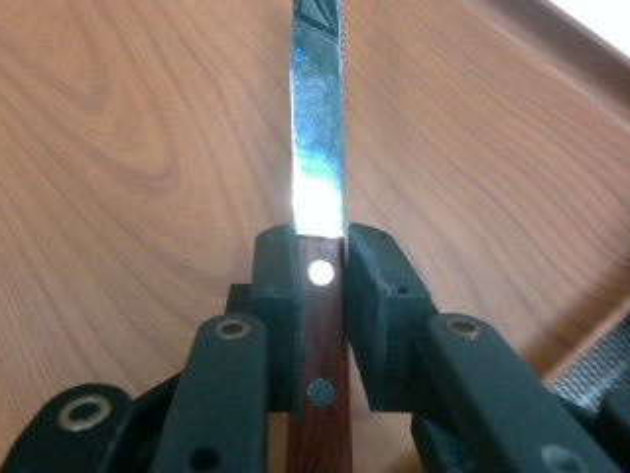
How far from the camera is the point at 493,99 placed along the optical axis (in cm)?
15.8

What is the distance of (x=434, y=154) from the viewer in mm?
153

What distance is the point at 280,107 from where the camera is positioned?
159mm

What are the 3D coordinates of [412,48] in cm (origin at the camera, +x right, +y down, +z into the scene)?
(3.6, -7.1, 16.4)

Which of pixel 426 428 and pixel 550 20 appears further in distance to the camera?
pixel 550 20

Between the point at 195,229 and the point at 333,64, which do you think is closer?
the point at 333,64

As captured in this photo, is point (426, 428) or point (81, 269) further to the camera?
point (81, 269)

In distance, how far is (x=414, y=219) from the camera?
14.7 centimetres

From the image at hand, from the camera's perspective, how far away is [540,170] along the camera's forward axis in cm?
15.1

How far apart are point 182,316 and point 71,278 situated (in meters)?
0.043

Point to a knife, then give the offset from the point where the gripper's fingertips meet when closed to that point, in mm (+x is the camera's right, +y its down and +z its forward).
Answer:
[317,178], offset (1, -19, -16)

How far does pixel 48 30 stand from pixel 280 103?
107 millimetres

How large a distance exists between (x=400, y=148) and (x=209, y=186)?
2.73 inches

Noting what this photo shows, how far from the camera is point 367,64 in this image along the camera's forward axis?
163 millimetres

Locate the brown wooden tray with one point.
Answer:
[62,148]

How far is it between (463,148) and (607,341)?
7.5 cm

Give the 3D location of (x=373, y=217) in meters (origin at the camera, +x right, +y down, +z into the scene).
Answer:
(0.019, -0.006, 0.148)

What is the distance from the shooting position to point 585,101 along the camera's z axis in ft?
0.514

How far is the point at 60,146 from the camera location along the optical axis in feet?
0.516
